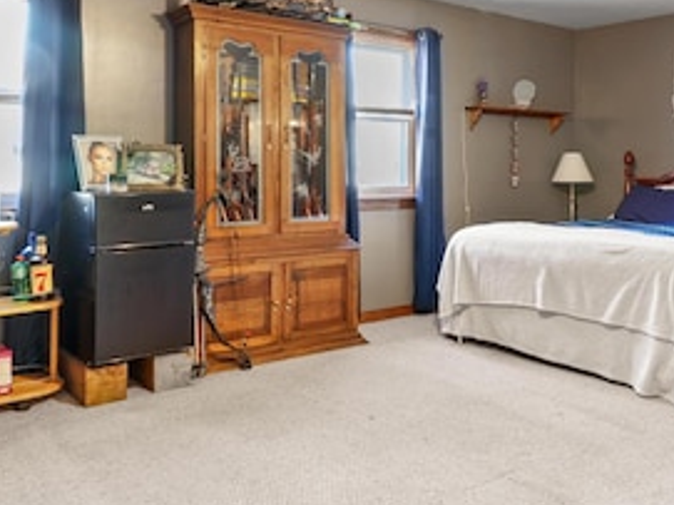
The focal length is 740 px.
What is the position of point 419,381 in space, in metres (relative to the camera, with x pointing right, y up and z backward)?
(0.46, -0.68, -4.08)

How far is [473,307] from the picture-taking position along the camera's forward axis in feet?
15.6

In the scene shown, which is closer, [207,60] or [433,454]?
[433,454]

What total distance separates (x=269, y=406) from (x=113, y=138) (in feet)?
5.53

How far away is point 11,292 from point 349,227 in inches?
78.4

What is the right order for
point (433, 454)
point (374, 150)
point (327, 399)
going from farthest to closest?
point (374, 150)
point (327, 399)
point (433, 454)

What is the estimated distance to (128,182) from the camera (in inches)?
165

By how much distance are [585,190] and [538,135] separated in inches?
28.2

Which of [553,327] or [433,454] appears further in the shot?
[553,327]

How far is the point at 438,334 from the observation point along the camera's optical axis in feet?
16.8

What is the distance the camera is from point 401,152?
583 centimetres

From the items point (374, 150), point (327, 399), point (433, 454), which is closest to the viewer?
point (433, 454)

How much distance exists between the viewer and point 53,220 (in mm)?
4291

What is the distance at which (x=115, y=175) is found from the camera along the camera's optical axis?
423 centimetres

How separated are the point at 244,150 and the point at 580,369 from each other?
7.66 ft

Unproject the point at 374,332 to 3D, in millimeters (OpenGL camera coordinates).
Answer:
(287, -532, -5296)

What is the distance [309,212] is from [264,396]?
1317 millimetres

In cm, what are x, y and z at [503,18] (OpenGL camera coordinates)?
(142, 201, -608)

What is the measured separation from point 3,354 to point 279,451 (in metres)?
1.56

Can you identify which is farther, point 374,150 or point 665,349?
point 374,150

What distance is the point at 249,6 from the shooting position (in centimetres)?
446

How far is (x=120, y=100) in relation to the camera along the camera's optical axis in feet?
14.8

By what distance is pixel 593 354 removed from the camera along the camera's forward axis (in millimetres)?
3963
